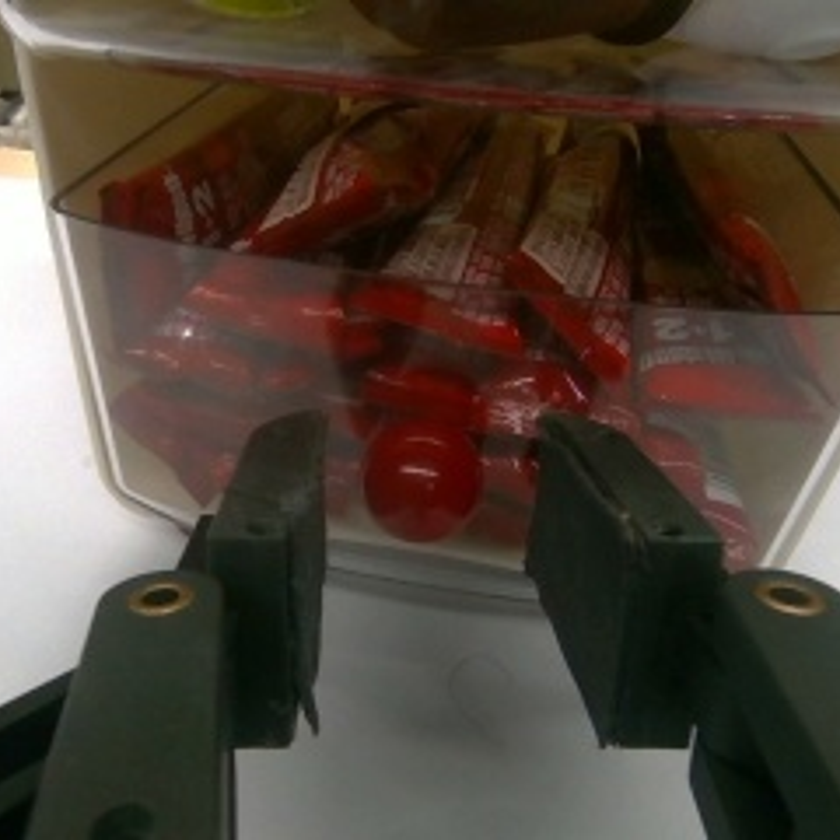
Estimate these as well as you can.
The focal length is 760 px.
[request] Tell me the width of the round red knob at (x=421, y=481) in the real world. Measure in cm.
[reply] About 1.6 cm.
